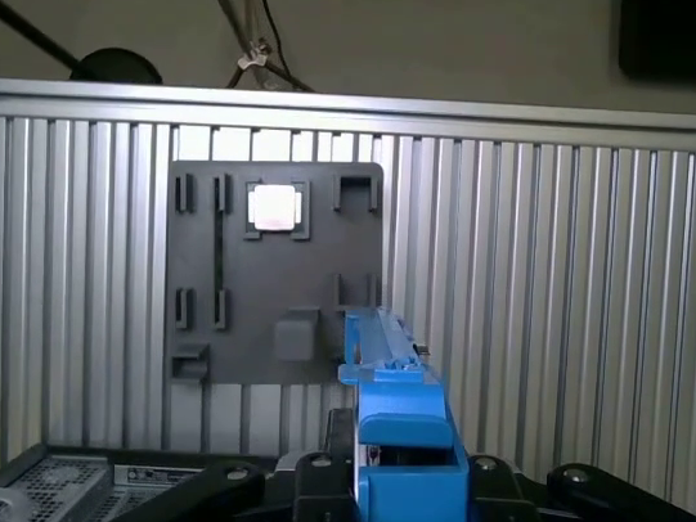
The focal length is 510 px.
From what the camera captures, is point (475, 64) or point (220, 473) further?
point (475, 64)

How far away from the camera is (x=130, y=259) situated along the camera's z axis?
490 mm

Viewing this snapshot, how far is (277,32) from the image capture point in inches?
51.46

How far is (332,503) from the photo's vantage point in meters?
0.10

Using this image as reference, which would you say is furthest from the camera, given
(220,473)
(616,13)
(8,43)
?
(616,13)

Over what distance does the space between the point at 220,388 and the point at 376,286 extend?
0.18 meters

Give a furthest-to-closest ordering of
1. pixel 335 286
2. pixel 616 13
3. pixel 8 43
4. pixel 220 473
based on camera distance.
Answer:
pixel 616 13 > pixel 8 43 > pixel 335 286 > pixel 220 473

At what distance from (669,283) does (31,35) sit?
1080 mm

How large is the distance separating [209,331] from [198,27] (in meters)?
1.06

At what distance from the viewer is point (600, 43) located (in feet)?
4.47

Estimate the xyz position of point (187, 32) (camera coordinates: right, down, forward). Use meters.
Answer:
(-0.407, -0.578, 1.284)

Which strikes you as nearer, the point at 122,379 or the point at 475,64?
the point at 122,379

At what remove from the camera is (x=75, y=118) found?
1.597 feet

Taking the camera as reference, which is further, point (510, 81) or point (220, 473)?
point (510, 81)

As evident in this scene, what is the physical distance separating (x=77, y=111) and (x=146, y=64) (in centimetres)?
83.2

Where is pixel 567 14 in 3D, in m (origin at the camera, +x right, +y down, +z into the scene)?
(0.588, -0.658, 1.367)

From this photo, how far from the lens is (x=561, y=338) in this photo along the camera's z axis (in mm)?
516

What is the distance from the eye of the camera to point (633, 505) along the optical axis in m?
0.10

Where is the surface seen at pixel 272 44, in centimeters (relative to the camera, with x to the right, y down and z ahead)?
(-19.5, -55.6, 130.9)

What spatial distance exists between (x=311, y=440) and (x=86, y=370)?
0.753 ft

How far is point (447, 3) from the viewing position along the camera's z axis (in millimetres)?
1350

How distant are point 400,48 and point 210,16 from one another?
49.3 cm

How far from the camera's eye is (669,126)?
0.51m
